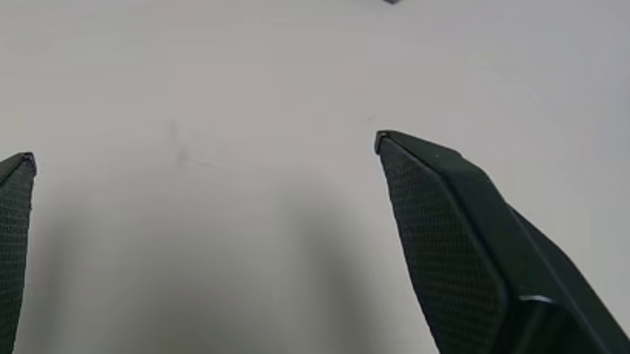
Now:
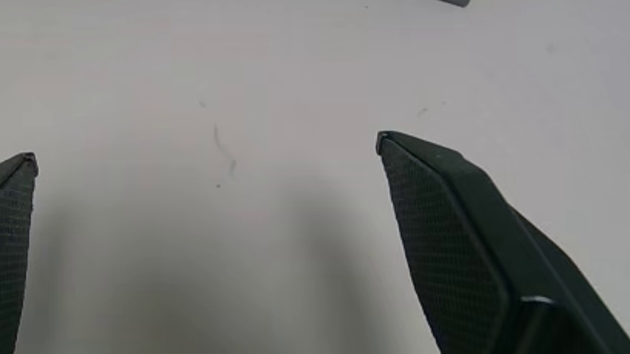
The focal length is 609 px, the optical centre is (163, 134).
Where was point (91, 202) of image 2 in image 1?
[58, 174]
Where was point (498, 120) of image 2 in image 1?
[452, 126]
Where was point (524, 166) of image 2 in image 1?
hidden
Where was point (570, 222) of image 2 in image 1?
hidden
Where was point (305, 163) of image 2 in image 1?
[262, 153]
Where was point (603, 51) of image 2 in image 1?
[564, 69]
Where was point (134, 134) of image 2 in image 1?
[106, 117]
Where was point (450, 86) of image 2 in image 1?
[411, 93]
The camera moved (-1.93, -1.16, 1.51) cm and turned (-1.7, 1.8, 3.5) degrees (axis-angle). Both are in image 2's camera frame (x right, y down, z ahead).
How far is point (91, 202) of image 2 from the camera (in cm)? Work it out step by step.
In image 1: (58, 174)
Lens distortion: small
Without the rotation = (58, 174) rotated by (1.7, -1.8, -3.5) degrees = (40, 163)
Parallax in x = 40 - 91 = -51 px
Pixels from centre = 40 - 163 = -123 px
Depth = (focal length * move right - pixels from centre * move ahead) / parallax = (609 * (-1.93) - (-123) * 1.51) / (-51) = (-1175.37 - (-185.73)) / (-51) = -989.64 / (-51) = 19.4 cm
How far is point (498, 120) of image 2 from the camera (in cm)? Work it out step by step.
In image 1: (452, 126)
Lens distortion: small
Without the rotation = (452, 126) rotated by (1.7, -1.8, -3.5) degrees = (428, 91)
Parallax in x = 428 - 498 = -70 px
Pixels from centre = 428 - 163 = 265 px
Depth = (focal length * move right - pixels from centre * move ahead) / parallax = (609 * (-1.93) - 265 * 1.51) / (-70) = (-1175.37 - 400.15) / (-70) = -1575.52 / (-70) = 22.5 cm
